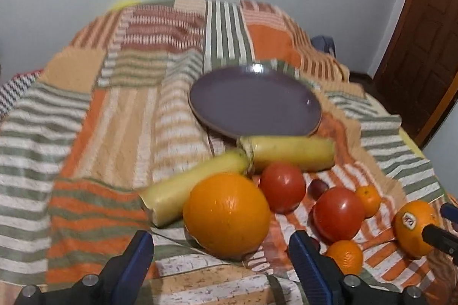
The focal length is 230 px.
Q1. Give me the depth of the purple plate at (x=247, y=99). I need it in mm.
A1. 331 millimetres

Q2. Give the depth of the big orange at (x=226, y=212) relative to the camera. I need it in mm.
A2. 150 millimetres

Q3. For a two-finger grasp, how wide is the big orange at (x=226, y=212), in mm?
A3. 64 millimetres

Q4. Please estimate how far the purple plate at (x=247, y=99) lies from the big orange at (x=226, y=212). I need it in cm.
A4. 22.8 centimetres

